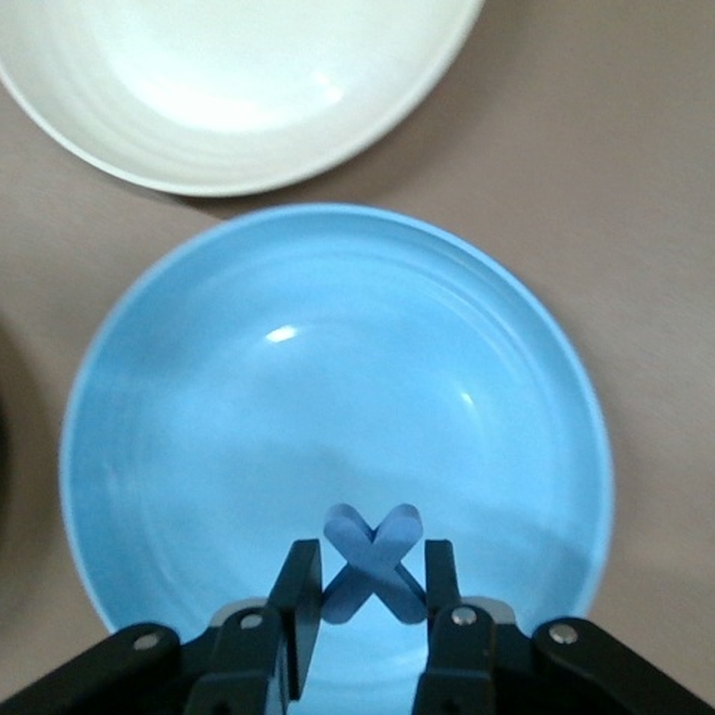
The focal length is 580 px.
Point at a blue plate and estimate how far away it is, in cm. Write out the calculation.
Location: (319, 356)
Endpoints: (64, 425), (599, 413)
Span in pixels = √((599 − 64)² + (425 − 413)²) = 535 px
Actual span ≈ 19.3 cm
Distance from the camera = focal length × actual span ÷ span in pixels = 580 × 19.3 ÷ 535 = 20.9 cm
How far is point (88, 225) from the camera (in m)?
0.231
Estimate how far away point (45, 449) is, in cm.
23.7
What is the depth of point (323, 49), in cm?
21.1
